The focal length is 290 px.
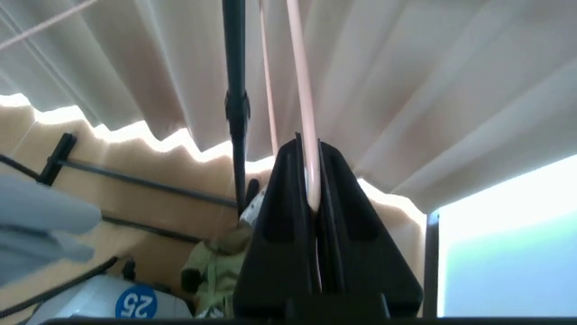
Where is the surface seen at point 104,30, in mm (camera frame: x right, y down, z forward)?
(-427, -306, 661)

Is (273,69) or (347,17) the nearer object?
(347,17)

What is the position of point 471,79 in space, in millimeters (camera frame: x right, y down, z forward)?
(381, -173, 600)

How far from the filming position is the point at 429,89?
649 mm

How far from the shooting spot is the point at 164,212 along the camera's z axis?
1.059 meters

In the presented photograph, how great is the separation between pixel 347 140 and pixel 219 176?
0.516 m

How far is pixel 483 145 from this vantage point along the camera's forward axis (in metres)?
0.809

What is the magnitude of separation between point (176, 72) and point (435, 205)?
1026mm

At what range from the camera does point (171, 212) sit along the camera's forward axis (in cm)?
106.3

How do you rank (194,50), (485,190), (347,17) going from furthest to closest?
(485,190), (194,50), (347,17)

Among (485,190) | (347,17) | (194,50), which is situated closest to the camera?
(347,17)

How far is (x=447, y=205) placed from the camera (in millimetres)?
1111

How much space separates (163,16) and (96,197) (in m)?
0.780

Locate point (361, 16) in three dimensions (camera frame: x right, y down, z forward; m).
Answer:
(0.131, -0.260, 0.513)

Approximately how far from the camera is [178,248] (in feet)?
3.334

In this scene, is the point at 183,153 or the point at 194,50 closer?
the point at 194,50

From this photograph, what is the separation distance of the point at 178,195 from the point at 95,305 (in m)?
0.461

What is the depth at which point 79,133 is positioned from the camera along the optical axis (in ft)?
3.714

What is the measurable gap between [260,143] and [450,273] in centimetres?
82.2

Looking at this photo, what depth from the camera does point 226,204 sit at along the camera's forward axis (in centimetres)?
109.0

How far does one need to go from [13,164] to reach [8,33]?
0.431 meters

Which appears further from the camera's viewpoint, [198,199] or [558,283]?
[198,199]

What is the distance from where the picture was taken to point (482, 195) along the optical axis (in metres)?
0.972
